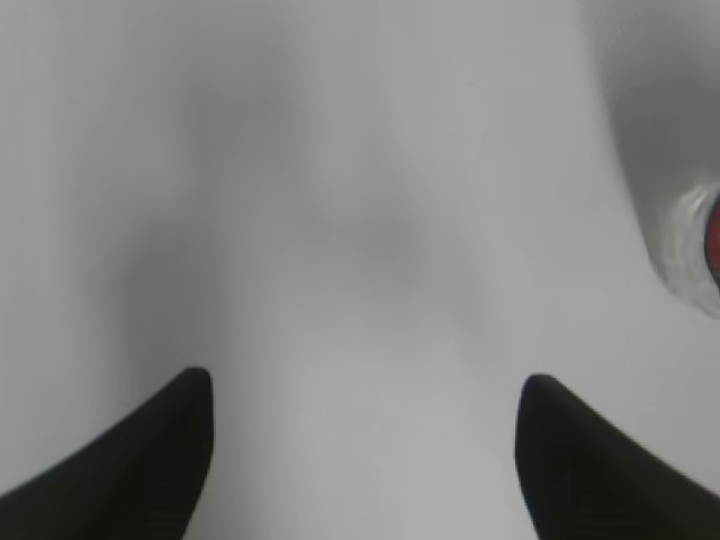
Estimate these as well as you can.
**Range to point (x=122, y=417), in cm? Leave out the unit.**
22.8

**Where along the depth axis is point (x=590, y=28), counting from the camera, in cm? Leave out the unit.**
25.0

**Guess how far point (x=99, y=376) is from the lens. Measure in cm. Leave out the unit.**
22.9

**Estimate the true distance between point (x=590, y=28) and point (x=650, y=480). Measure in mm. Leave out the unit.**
224

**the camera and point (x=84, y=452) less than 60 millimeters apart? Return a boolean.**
False

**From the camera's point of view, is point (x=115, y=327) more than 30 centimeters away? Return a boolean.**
False

